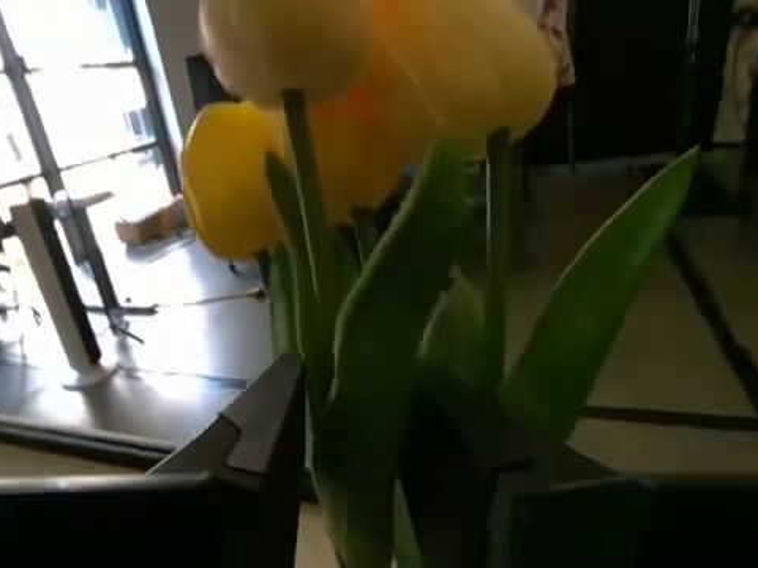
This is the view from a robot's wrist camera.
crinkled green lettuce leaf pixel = not in frame
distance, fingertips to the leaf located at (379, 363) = 0.03 meters
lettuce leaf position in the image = not in the image
